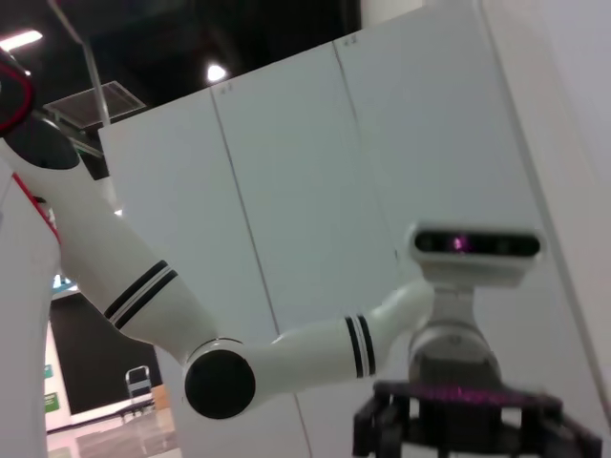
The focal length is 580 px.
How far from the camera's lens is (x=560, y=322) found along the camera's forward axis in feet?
4.165

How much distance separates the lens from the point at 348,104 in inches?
54.95

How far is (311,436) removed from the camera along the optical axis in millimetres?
1442

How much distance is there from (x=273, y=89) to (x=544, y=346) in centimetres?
87.3

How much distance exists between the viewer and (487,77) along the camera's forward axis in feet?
4.326

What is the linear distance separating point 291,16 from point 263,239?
309.7cm

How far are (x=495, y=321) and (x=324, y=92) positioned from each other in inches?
26.38

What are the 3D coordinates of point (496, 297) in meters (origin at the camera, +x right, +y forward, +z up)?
(0.415, 1.304, -0.150)

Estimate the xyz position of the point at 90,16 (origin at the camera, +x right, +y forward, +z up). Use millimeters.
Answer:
(-1387, 3652, 1340)

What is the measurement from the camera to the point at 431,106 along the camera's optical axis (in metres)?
1.344

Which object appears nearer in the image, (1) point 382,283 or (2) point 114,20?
(1) point 382,283

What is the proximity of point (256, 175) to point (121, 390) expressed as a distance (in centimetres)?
420.2

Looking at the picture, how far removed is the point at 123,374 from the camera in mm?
5071

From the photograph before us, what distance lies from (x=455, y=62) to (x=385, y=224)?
404 millimetres

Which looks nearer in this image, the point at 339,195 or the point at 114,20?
the point at 339,195

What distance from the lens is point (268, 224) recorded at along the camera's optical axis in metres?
1.441

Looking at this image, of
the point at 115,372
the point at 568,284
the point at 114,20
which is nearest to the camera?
the point at 568,284

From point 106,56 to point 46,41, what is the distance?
0.460 meters

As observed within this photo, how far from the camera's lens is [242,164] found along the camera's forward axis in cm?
146.2

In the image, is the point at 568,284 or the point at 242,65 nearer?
the point at 568,284

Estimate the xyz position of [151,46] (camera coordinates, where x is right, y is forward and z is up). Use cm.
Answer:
(-113.5, 411.5, 130.4)

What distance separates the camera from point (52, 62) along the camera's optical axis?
3.947 metres

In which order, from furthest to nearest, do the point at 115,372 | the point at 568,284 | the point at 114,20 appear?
the point at 115,372 > the point at 114,20 > the point at 568,284
